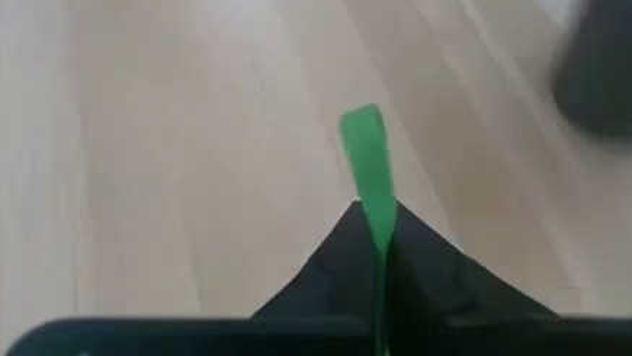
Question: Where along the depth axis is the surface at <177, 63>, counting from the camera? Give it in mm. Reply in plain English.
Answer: The depth of the surface at <177, 63> is 309 mm.

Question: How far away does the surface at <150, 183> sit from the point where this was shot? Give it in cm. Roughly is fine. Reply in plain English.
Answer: In camera coordinates, the surface at <150, 183> has a depth of 27 cm.

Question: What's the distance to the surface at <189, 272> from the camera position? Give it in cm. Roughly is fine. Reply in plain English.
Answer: The range from the camera to the surface at <189, 272> is 25 cm.

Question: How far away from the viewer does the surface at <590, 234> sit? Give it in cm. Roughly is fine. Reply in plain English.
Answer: Seen from the camera, the surface at <590, 234> lies at a depth of 26 cm.

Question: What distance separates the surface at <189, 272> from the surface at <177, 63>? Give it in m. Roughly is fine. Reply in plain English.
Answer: Measured point to point, the surface at <189, 272> and the surface at <177, 63> are 0.14 m apart.

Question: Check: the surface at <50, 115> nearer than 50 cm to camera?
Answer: yes

